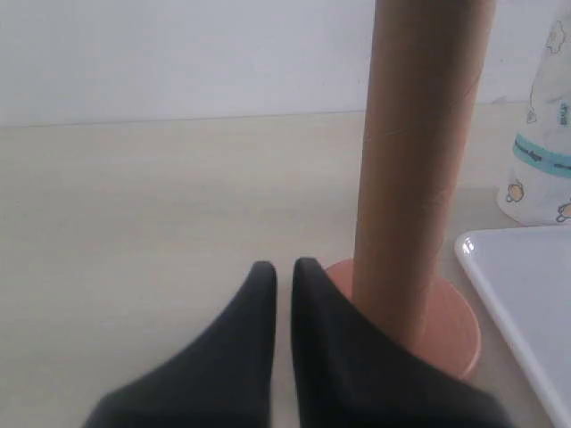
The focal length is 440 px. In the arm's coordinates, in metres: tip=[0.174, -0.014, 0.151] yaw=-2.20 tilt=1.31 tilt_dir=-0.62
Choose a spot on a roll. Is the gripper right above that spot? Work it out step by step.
Roll: pixel (544, 134)
Going straight down, the gripper lands: below the picture
Gap right in the picture ~ 0.224 m
Gap up in the picture ~ 0.270 m
Picture right, in the arm's axes = (cos(yaw), sin(yaw)) = (cos(-2.20), sin(-2.20)) = (-0.589, -0.808)
Picture up, in the arm's axes = (-sin(yaw), cos(yaw)) = (0.808, -0.589)
Move = gap right * picture right + gap up * picture up = 0.224 * (-0.589, -0.808) + 0.270 * (0.808, -0.589) = (0.086, -0.340) m
Target = tip + move = (0.174, -0.014) + (0.086, -0.340) = (0.260, -0.354) m
Distance to move = sqrt(0.086**2 + (-0.340)**2) = 0.351 m
Lined up (within 0.02 m)? 0.351 >= 0.02, so no
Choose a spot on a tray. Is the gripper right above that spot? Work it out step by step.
Tray: pixel (526, 304)
Going straight down, the gripper lands: below the picture
Gap right in the picture ~ 0.184 m
Gap up in the picture ~ 0.155 m
Picture right, in the arm's axes = (cos(yaw), sin(yaw)) = (cos(-2.20), sin(-2.20)) = (-0.589, -0.808)
Picture up, in the arm's axes = (-sin(yaw), cos(yaw)) = (0.808, -0.589)
Move = gap right * picture right + gap up * picture up = 0.184 * (-0.589, -0.808) + 0.155 * (0.808, -0.589) = (0.017, -0.240) m
Target = tip + move = (0.174, -0.014) + (0.017, -0.240) = (0.191, -0.254) m
Distance to move = sqrt(0.017**2 + (-0.240)**2) = 0.241 m
Lined up (within 0.02 m)? 0.241 >= 0.02, so no
